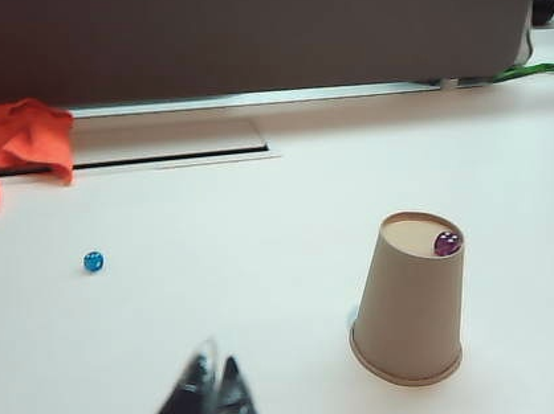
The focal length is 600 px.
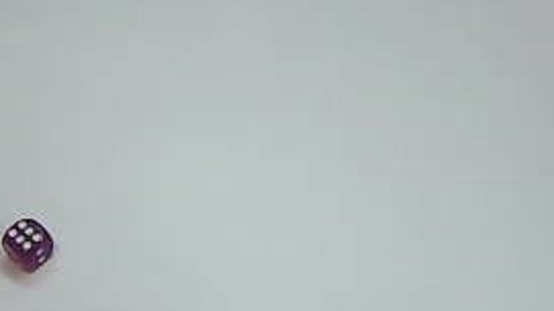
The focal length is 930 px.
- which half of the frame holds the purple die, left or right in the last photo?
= left
